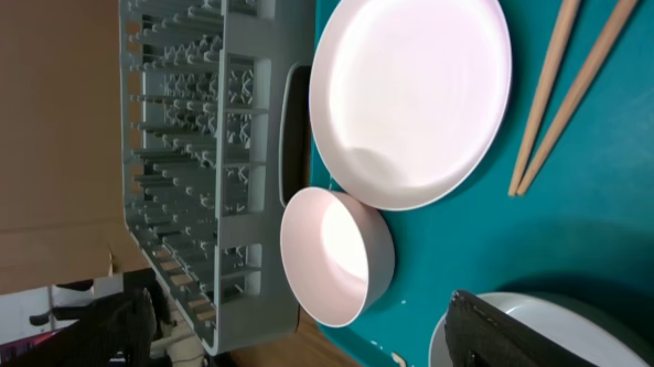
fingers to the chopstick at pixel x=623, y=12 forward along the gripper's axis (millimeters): 118
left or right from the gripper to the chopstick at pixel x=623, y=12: right
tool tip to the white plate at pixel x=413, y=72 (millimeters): 231
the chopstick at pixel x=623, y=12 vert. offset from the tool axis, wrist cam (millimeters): up 72
